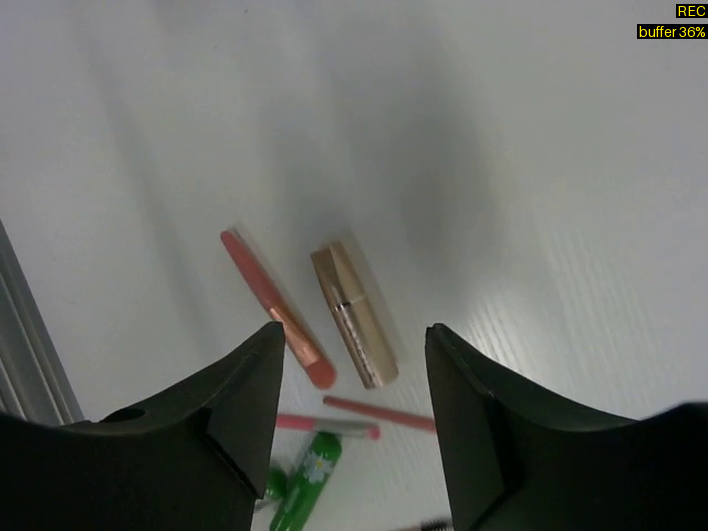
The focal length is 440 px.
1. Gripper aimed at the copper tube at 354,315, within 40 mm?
No
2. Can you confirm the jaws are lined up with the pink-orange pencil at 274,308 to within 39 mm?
No
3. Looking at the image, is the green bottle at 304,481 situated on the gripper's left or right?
Left
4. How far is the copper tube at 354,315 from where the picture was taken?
Approximately 233 mm
